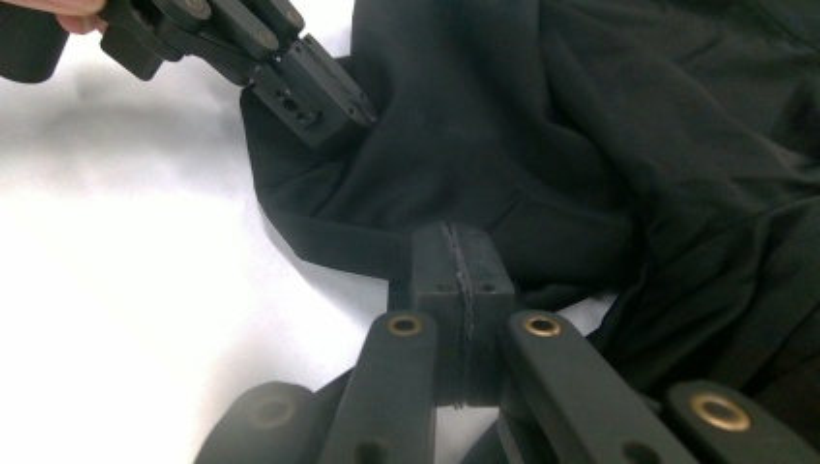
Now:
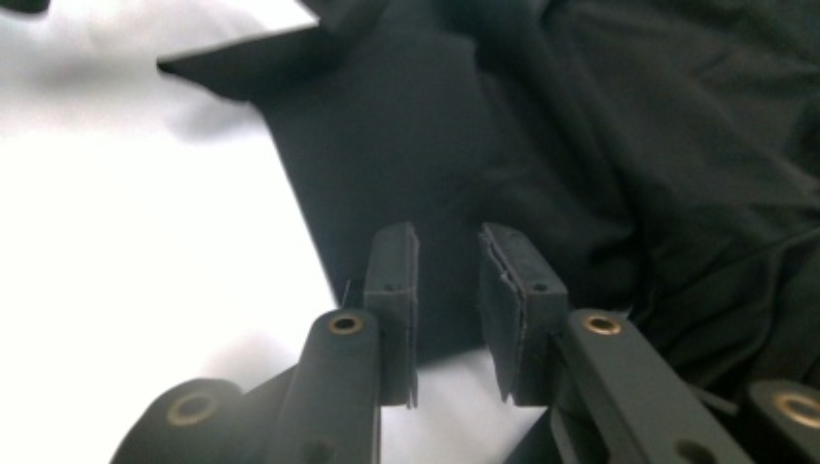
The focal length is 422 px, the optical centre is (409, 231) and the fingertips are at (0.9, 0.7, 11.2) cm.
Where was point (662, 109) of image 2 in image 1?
[647, 91]
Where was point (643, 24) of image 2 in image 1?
[634, 11]
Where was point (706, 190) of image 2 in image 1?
[688, 165]
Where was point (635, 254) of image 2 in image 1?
[629, 232]
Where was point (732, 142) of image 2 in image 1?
[715, 120]
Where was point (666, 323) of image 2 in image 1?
[657, 295]
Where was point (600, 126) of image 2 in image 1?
[584, 111]
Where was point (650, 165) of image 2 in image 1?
[636, 144]
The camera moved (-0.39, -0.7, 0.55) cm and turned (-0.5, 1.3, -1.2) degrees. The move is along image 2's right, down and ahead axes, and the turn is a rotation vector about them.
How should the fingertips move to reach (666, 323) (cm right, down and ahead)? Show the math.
In image 1: (657, 295)
Lens distortion: small
Corrected for the turn = (657, 295) rotated by (0.5, -1.3, 1.2) degrees = (643, 295)
Disparity in y = 295 - 323 = -28 px
Pixels from centre = 295 - 231 = 64 px
Depth = (focal length * move down - pixels from centre * move ahead) / disparity = (422 * (-0.7) - 64 * 0.55) / (-28) = (-295.4 - 35.2) / (-28) = -330.6 / (-28) = 11.8 cm
Right of the camera = (x - centre x) * depth / focal length = (666 - 409) * 11.8 / 422 = 7.2 cm
Down from the camera = (y - centre y) * depth / focal length = (323 - 231) * 11.8 / 422 = 2.6 cm
Offset = (right, down, depth) - fingertips = (7.2, 2.6, 11.8) - (0.9, 0.7, 11.2) = (6.3, 1.9, 0.6) cm
Between the fingers? no
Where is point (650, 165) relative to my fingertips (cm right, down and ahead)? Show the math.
In image 1: (636, 144)
Lens distortion: small
Corrected for the turn = (636, 144) rotated by (0.5, -1.3, 1.2) degrees = (626, 146)
Disparity in x = 626 - 650 = -24 px
Pixels from centre = 626 - 409 = 217 px
Depth = (focal length * move right - pixels from centre * move ahead) / disparity = (422 * (-0.39) - 217 * 0.55) / (-24) = (-164.58 - 119.35) / (-24) = -283.93 / (-24) = 11.8 cm
Right of the camera = (x - centre x) * depth / focal length = (650 - 409) * 11.8 / 422 = 6.7 cm
Down from the camera = (y - centre y) * depth / focal length = (165 - 231) * 11.8 / 422 = -1.8 cm
Offset = (right, down, depth) - fingertips = (6.7, -1.8, 11.8) - (0.9, 0.7, 11.2) = (5.8, -2.5, 0.6) cm
Between the fingers? no
